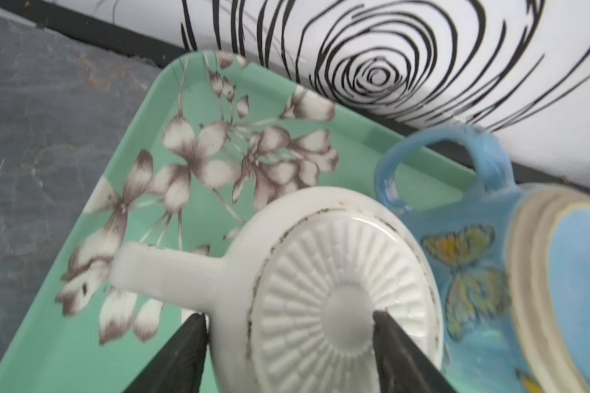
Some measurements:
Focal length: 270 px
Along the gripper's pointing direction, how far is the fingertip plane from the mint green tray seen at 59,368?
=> 15 mm
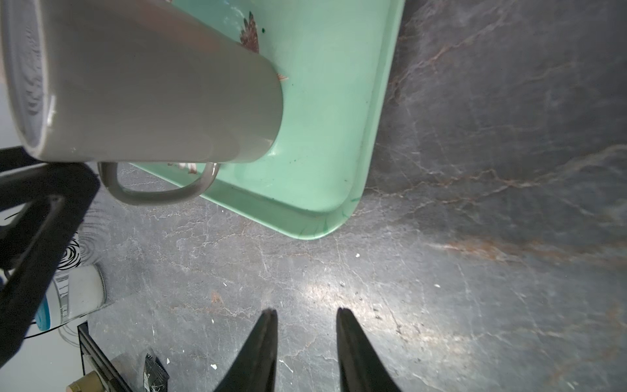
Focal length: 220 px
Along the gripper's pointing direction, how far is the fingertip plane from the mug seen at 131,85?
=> 35 mm
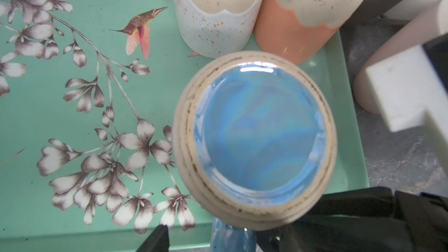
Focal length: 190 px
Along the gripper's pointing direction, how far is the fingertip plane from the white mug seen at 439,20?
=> 95 mm
